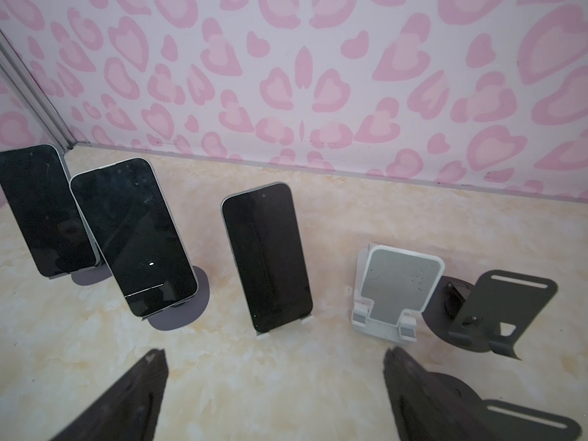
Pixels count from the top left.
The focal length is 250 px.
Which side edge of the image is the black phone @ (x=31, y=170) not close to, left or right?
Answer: right
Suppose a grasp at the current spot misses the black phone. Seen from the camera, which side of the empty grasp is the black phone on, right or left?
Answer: left
